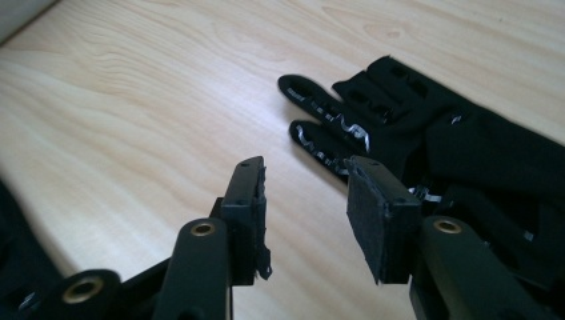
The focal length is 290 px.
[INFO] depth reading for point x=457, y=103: 17.7 centimetres
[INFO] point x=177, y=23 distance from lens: 25.1 centimetres
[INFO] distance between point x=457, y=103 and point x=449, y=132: 2.3 centimetres
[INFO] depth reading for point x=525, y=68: 19.5 centimetres
